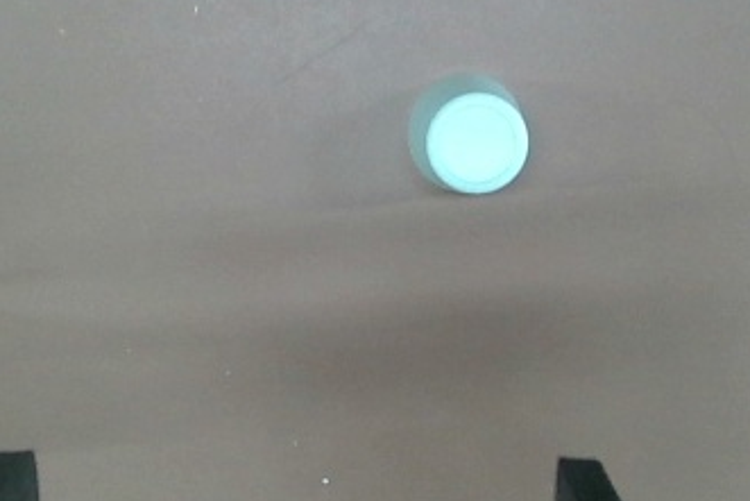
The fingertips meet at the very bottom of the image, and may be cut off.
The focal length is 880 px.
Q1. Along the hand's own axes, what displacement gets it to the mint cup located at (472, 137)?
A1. Right 7.3 cm, up 3.5 cm, forward 32.2 cm

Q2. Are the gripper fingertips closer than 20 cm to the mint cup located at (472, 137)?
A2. No

